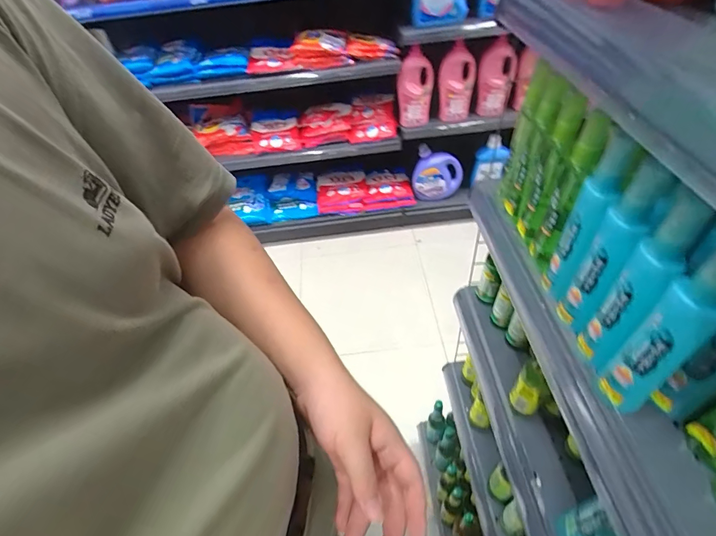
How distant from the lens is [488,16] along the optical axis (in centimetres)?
133.1

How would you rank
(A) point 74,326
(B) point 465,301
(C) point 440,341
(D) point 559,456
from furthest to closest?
(C) point 440,341, (B) point 465,301, (D) point 559,456, (A) point 74,326

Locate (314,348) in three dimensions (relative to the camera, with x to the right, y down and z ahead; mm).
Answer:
(-39, 72, 343)

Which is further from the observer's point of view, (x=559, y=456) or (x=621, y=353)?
(x=559, y=456)

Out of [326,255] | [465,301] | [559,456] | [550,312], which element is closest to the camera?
[550,312]

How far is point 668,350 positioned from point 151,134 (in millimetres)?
405

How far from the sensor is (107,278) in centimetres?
19.1

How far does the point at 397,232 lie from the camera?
1944mm

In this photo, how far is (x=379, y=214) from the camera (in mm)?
1899

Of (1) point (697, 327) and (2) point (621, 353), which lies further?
(2) point (621, 353)

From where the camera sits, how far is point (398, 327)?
1877 mm

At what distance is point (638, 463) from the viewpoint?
0.961 ft

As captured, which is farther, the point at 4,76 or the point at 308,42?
the point at 308,42

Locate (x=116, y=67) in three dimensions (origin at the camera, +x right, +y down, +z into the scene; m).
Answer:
(-0.171, -0.142, 0.268)

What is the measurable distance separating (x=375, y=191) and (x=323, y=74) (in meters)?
0.605

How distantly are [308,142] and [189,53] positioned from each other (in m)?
0.537

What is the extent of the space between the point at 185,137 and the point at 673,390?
44.0cm

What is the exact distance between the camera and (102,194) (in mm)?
201

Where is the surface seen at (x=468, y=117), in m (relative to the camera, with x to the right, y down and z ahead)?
(0.480, -0.653, 1.652)

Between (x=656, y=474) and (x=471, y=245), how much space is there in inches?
60.16

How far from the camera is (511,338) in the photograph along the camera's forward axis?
2.016 feet

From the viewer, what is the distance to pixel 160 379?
0.689 ft

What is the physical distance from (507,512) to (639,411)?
467mm
